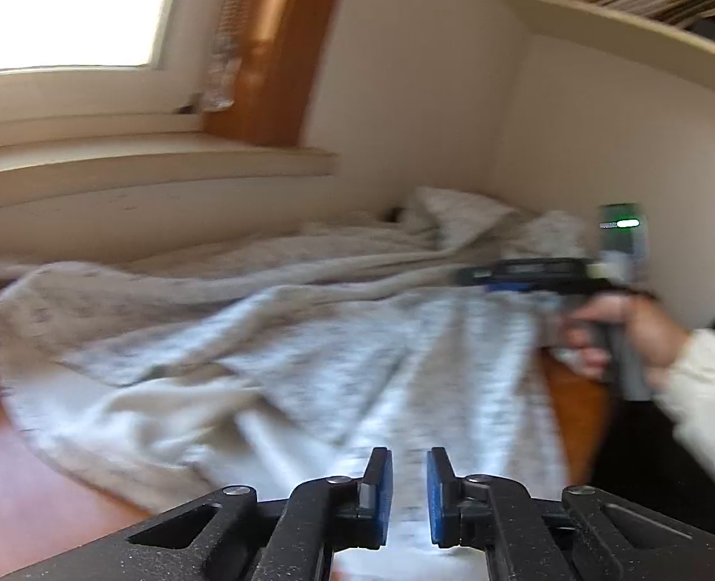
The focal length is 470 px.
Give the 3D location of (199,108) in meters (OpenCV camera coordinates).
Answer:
(-0.191, -0.220, 0.514)

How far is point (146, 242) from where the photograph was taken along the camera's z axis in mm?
436

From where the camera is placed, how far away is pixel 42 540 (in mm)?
160

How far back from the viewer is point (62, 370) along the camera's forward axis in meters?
0.262

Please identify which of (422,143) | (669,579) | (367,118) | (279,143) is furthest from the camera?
(422,143)

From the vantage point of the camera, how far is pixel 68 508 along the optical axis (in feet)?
0.598

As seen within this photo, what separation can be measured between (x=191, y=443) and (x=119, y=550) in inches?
6.50

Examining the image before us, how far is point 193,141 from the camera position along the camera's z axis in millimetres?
454

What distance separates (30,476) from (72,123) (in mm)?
360

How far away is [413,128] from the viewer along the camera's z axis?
71.8 centimetres

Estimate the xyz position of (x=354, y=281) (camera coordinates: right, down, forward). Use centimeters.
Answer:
(-0.3, -0.9, 46.3)

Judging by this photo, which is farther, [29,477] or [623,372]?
[623,372]

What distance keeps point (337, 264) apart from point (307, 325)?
0.105 meters

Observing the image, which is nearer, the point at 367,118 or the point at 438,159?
the point at 367,118

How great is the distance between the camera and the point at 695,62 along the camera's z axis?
57.8 centimetres

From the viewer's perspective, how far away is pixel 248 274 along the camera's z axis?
404mm

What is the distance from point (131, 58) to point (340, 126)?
0.939ft
